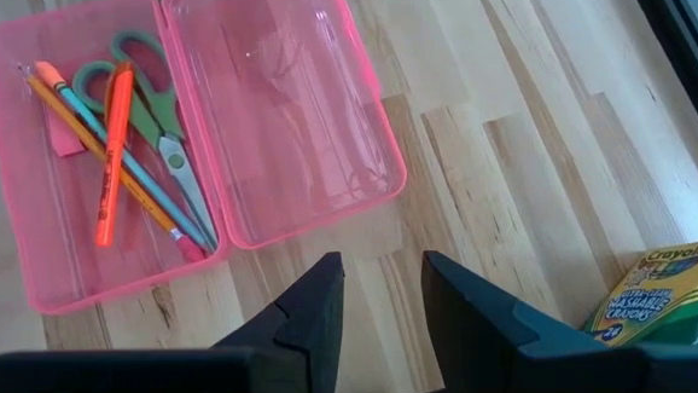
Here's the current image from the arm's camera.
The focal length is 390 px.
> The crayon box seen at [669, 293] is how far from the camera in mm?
240 millimetres.
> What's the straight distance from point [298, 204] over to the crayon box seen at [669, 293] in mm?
250 millimetres.
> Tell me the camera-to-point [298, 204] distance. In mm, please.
299 millimetres.
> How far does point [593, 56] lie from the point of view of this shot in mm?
344 millimetres.
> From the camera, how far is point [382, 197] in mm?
301 millimetres.
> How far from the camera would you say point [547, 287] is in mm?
299 millimetres.
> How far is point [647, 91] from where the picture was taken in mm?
340 millimetres.
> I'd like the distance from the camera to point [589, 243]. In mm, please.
308 millimetres.
